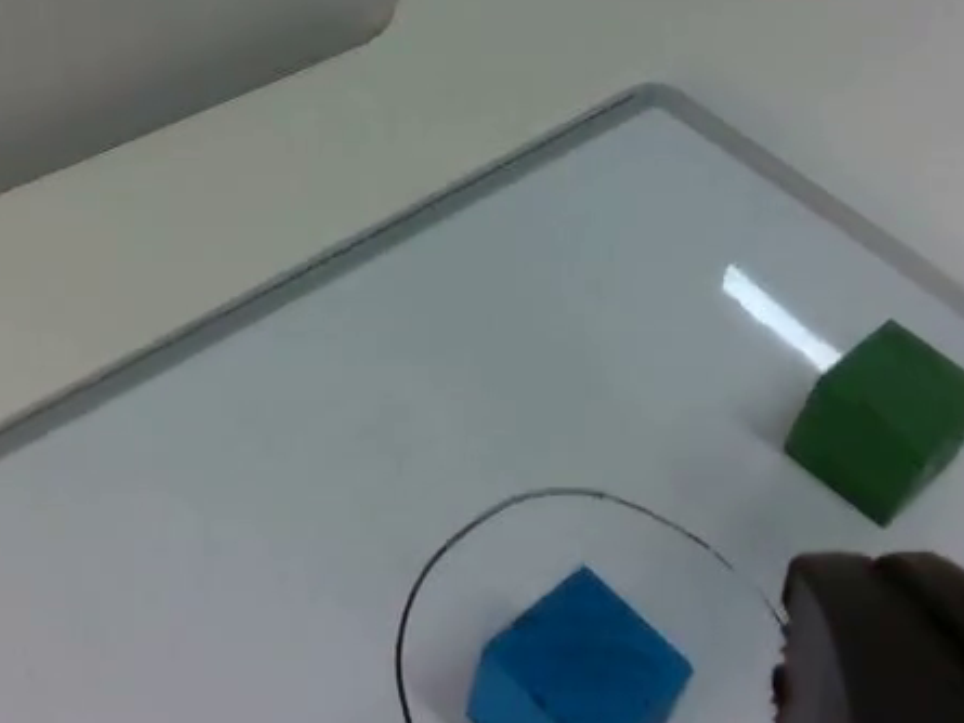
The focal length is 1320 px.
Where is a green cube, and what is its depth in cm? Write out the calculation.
Position in the image: (884, 418)
Edges: (832, 490), (936, 352)
Size in the image = √((936 - 832)² + (490 - 352)²) = 173 px
Real size ≈ 6.8 cm
Depth = focal length · real size / size in the image = 1320 · 6.8 / 173 = 51.9 cm
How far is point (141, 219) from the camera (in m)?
0.64
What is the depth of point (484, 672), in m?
0.43
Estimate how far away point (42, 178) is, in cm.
70.7
